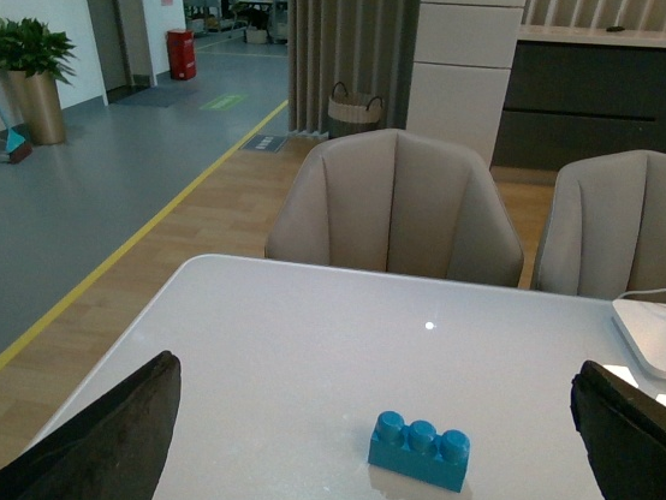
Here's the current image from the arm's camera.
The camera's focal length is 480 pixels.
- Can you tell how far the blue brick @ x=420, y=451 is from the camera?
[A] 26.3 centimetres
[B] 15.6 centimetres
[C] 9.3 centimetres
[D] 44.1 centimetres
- [D]
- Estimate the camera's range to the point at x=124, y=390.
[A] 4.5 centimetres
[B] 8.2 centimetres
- [B]
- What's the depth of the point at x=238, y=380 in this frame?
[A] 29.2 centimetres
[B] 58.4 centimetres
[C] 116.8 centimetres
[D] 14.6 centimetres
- [B]
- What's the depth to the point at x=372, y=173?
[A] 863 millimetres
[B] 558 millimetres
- [A]
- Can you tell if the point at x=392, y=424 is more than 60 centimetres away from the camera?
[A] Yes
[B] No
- [B]
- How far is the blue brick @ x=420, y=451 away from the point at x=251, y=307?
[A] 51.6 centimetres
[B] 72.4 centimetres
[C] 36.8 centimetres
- [C]
